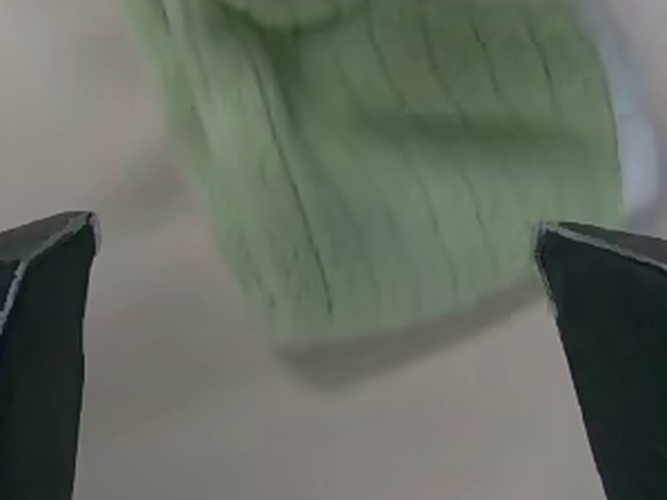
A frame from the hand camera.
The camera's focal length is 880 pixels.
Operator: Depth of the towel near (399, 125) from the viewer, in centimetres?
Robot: 23.6
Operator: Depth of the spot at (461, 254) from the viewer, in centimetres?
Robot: 23.0
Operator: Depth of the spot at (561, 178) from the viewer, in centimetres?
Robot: 24.6
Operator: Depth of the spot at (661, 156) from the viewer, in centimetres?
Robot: 26.8
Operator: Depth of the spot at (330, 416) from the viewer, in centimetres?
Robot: 20.7
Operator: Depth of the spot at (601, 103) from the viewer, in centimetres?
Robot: 25.8
